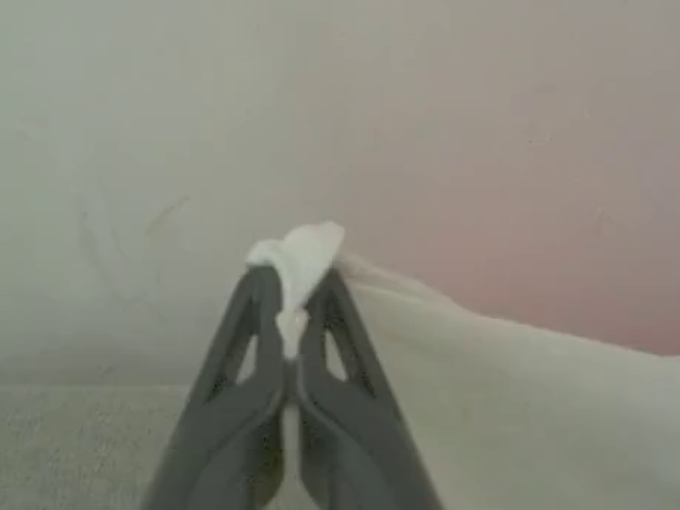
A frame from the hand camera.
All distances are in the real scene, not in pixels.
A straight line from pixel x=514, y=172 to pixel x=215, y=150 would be 5.8 inches long.
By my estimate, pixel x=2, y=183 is 13.4 inches from the camera.
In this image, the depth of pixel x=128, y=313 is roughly 15.5 inches.
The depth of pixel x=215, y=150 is 13.4 inches.
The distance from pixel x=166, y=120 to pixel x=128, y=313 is 4.7 inches.
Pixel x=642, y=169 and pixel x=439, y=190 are 4.1 inches apart.
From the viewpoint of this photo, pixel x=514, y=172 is 14.3 inches away.
